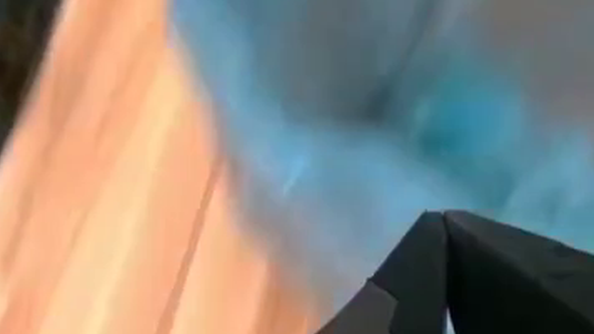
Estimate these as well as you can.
At what distance from the camera does the spot at pixel (109, 82) appear? A rough figure will do. 41 cm
Along the viewing direction, how far away is the spot at pixel (539, 107)? A rough figure will do. 39 cm
I'd like the distance from the camera to the spot at pixel (257, 242). A rough figure will do. 39 cm
What distance is there between the spot at pixel (539, 107) and the spot at pixel (206, 306)? A rough figure will do. 28 cm
What's the distance from my viewpoint to the spot at pixel (534, 142)? A rough figure will do. 38 cm
Give me the range from the camera to the spot at pixel (206, 306). A rough figure will do. 39 cm
need distance the spot at pixel (109, 82) to the spot at pixel (317, 77)
A rough figure will do. 15 cm
